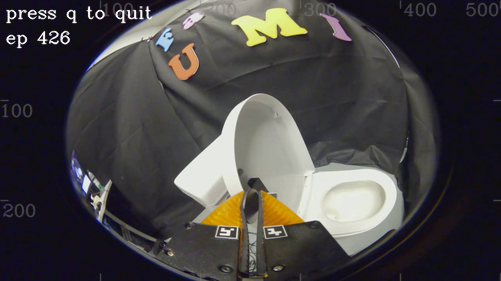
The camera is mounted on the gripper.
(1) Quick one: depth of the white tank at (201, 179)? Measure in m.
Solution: Along the camera's viewing axis, the white tank at (201, 179) is 0.191 m out.
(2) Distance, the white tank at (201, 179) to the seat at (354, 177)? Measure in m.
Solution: The white tank at (201, 179) and the seat at (354, 177) are 0.497 m apart.
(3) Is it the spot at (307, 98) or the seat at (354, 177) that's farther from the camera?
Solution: Out of the spot at (307, 98) and the seat at (354, 177), the one further from the camera is the spot at (307, 98).
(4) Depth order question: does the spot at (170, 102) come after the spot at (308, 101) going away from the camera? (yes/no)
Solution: Yes
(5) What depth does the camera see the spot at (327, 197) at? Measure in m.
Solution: From the viewpoint of this photo, the spot at (327, 197) is 0.352 m away.
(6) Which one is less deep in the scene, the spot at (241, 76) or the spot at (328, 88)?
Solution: The nearer to the camera, of the spot at (241, 76) and the spot at (328, 88), is the spot at (328, 88).
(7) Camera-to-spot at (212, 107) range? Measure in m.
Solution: The distance between the lens and the spot at (212, 107) is 0.962 m.
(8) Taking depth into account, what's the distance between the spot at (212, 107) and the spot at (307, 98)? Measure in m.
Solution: distance from the spot at (212, 107) to the spot at (307, 98) is roughly 0.733 m
